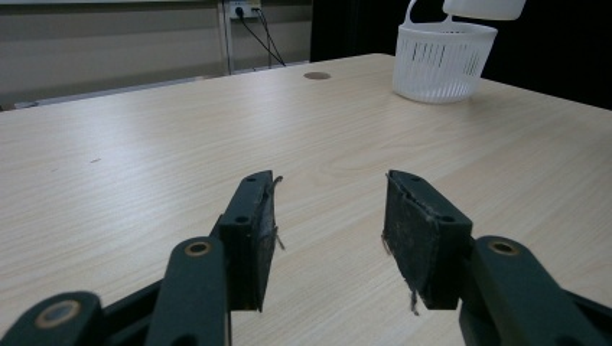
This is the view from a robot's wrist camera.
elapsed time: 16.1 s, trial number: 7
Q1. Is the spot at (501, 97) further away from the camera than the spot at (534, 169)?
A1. Yes.

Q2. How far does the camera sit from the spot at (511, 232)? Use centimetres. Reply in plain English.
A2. The photo places the spot at (511, 232) at a depth of 22.3 cm.

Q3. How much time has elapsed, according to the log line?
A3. 16.1 s

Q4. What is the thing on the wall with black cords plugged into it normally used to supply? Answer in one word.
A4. Electricity

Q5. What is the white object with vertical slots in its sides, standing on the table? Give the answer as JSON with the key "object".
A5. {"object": "basket"}

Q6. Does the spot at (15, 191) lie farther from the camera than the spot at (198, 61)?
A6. No.

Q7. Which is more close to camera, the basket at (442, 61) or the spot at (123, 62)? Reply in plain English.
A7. Measured from the camera, the closer of the basket at (442, 61) and the spot at (123, 62) is the basket at (442, 61).

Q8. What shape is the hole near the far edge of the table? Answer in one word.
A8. Round

